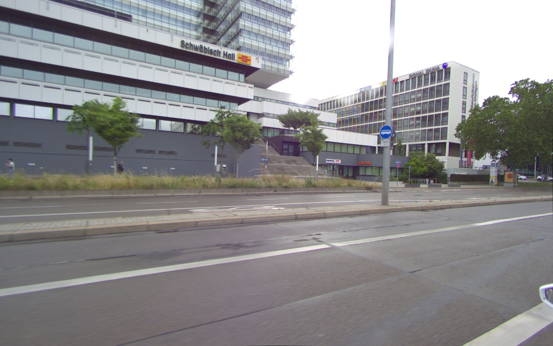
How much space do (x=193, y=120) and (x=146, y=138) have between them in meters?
7.14

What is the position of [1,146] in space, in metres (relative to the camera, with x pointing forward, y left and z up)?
(29.90, 29.21, 2.86)

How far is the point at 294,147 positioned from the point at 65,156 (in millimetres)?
38378

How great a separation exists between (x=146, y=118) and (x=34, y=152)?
12.3 m

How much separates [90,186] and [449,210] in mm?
18516

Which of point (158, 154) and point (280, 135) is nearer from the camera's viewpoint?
point (158, 154)

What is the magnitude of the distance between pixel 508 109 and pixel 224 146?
53.2 m

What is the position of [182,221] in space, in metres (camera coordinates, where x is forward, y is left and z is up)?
(7.45, 2.52, -1.17)

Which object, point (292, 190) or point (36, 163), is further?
point (36, 163)

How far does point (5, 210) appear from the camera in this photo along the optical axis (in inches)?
386

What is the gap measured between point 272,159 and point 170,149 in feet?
62.1

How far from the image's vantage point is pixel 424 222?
8810 mm

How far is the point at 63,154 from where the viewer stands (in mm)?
32610

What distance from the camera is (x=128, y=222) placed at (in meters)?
6.79

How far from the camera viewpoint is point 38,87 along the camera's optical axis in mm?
30056

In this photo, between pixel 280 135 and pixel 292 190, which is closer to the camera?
pixel 292 190

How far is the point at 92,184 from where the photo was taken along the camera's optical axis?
1674 cm

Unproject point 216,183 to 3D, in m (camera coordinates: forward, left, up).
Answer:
(20.42, 4.47, -0.61)

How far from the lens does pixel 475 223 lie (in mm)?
8687

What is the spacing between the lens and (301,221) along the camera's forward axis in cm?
864

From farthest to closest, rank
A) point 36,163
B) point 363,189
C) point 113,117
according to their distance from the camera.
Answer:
point 36,163 → point 363,189 → point 113,117

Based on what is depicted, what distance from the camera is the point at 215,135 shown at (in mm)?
41825

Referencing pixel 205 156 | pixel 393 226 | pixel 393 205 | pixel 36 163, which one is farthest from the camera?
pixel 205 156
